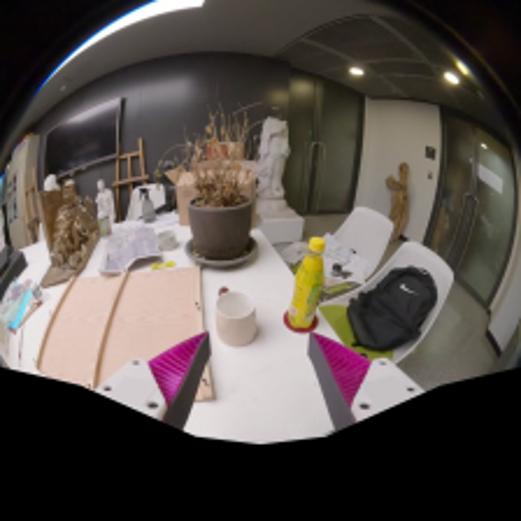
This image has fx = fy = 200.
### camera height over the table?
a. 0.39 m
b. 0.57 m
a. 0.39 m

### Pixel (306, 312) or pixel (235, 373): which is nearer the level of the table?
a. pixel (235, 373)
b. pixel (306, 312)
a. pixel (235, 373)

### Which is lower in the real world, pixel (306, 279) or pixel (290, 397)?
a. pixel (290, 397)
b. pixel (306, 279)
a. pixel (290, 397)

